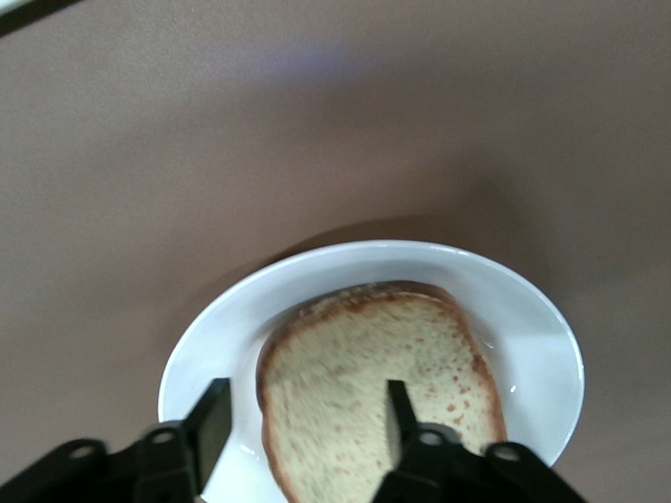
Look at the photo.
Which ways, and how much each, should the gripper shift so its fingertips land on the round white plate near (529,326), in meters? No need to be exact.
right by 0.10 m, then up by 0.02 m, then forward by 0.03 m
